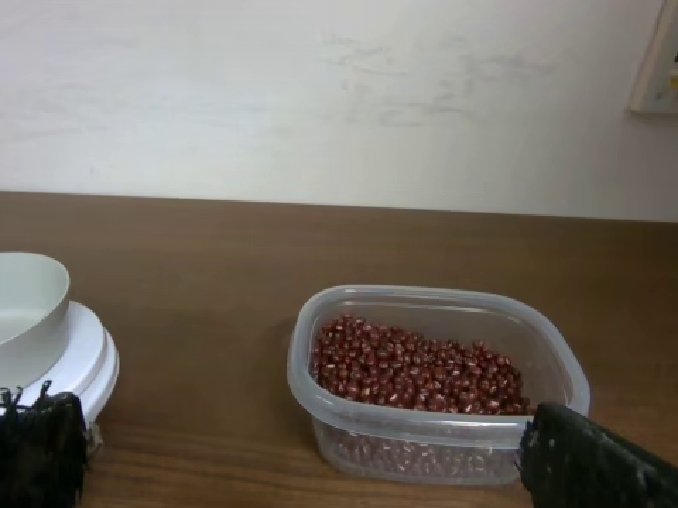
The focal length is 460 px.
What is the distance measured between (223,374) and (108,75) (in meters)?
0.427

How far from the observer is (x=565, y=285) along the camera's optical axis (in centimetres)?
47.7

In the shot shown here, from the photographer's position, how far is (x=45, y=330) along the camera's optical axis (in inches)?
10.31

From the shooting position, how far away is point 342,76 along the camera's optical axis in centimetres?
54.8

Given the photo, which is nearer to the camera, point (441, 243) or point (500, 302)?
point (500, 302)

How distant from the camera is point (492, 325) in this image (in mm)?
315

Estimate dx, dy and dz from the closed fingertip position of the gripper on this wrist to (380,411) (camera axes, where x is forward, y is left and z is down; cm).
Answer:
(13.0, -2.6, 4.2)

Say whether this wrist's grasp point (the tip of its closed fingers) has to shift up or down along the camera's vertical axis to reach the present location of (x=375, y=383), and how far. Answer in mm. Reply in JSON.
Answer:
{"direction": "down", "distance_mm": 39}

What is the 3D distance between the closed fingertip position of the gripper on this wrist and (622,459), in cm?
5.4

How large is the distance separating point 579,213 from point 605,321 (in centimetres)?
23.9

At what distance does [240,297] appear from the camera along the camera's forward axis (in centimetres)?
42.9

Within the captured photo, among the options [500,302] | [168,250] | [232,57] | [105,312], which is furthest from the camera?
[232,57]

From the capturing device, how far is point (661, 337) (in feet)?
1.339

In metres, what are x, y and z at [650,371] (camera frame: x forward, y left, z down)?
(0.371, -0.243, 0.092)

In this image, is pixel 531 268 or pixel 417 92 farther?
pixel 417 92

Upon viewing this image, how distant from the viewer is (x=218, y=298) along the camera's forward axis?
42.5 cm

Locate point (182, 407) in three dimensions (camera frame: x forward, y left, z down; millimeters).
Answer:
(310, 108, 106)

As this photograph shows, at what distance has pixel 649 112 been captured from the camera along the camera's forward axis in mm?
546

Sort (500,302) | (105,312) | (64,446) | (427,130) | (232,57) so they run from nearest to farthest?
1. (64,446)
2. (500,302)
3. (105,312)
4. (232,57)
5. (427,130)

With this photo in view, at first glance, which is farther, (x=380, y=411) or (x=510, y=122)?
(x=510, y=122)

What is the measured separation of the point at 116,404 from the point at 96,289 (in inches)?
6.18

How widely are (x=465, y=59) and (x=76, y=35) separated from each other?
46.2 cm

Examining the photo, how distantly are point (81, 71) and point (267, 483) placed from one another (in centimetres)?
53.8

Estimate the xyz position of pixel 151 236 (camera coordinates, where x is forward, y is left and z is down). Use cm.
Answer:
(52.5, 22.0, -2.1)

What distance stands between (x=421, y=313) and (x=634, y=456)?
0.248 meters

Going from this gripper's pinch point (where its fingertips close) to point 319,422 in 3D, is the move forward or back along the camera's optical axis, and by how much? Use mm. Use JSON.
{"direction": "forward", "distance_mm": 155}

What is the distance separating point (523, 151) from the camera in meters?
0.585
